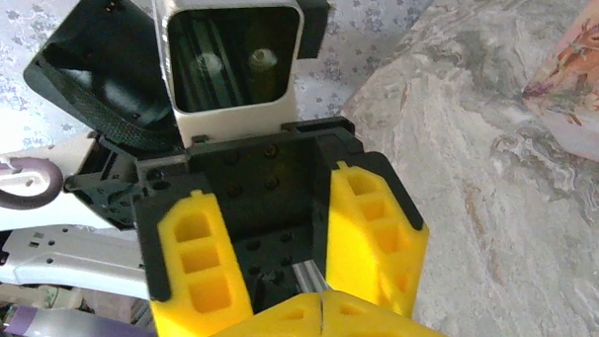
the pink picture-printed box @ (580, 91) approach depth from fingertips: 216 mm
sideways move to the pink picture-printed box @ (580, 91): 199 mm to the right
